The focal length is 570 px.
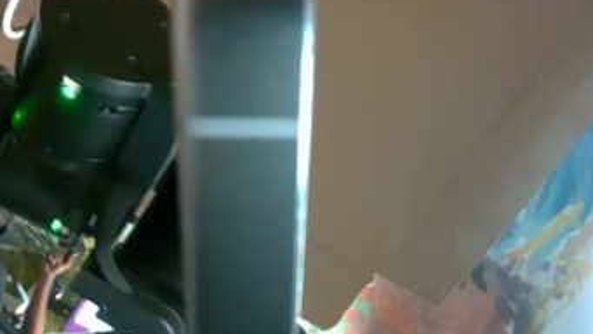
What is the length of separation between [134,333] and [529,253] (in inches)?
121.51

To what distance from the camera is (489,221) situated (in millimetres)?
1041

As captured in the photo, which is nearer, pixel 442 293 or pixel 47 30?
pixel 47 30

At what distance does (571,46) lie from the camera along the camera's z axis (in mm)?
956

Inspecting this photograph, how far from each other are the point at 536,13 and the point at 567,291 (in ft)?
8.351

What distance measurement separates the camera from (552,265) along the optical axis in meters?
3.050

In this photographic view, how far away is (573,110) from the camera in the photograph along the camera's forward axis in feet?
3.251

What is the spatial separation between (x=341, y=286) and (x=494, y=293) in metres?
2.294

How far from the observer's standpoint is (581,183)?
2946 mm

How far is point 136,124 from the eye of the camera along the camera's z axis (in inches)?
8.28

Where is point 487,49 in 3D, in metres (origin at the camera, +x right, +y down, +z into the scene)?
(0.312, -0.193, 0.947)

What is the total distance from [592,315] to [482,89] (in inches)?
98.42

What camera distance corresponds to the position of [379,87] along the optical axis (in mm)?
951

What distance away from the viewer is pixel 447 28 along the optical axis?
932 mm

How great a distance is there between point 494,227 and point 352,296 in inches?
11.25

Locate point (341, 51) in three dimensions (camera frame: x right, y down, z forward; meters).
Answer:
(0.072, -0.190, 0.931)

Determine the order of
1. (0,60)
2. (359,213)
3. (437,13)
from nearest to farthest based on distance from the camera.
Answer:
(0,60) < (437,13) < (359,213)

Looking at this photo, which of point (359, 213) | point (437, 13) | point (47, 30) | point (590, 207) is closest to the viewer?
point (47, 30)

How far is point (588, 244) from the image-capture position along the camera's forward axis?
302.4 cm

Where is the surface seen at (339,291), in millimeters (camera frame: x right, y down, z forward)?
(77, 228, 1055)

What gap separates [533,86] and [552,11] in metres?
0.123

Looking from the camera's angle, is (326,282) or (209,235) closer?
(209,235)

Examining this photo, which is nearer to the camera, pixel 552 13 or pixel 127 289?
pixel 127 289
